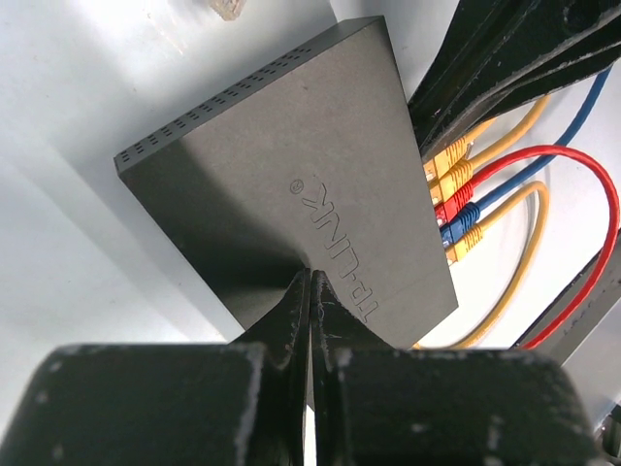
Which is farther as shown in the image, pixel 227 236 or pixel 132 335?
pixel 132 335

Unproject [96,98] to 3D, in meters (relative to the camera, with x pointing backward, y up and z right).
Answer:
(-0.117, 0.043, -0.068)

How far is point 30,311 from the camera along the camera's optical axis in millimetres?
129

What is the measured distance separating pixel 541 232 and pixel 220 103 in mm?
269

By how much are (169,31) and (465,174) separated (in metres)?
0.14

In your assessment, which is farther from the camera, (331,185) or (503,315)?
(503,315)

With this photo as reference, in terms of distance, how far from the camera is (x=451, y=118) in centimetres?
14.0

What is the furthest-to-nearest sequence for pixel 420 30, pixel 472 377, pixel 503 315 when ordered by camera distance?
pixel 503 315 → pixel 420 30 → pixel 472 377

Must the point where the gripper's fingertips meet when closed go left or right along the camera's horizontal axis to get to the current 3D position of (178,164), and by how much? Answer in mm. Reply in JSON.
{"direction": "left", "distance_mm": 39}

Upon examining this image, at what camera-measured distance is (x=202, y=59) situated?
0.13 m

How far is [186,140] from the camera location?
11.1 cm

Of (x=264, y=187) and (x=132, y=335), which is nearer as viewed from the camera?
(x=264, y=187)

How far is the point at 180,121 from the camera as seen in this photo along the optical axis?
0.12 metres

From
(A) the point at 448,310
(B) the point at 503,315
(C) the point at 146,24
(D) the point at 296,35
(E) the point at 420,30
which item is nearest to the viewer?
(C) the point at 146,24

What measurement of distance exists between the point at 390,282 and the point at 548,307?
277 millimetres

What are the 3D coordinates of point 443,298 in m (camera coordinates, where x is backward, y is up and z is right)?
(-0.201, -0.033, 0.069)

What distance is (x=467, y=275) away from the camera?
267 millimetres

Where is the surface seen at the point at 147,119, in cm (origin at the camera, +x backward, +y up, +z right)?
(-12.7, 3.9, -5.6)

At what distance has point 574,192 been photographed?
30.9cm

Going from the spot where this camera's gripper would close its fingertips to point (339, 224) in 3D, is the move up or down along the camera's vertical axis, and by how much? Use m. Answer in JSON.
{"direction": "up", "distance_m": 0.022}

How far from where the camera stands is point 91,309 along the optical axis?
0.458ft

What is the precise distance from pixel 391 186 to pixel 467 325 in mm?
187

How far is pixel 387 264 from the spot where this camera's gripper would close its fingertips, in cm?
4.1

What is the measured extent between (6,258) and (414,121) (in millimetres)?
153

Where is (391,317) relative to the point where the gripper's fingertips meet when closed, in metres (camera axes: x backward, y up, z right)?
(-0.036, -0.022, 0.040)

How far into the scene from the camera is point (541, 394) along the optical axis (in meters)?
0.03
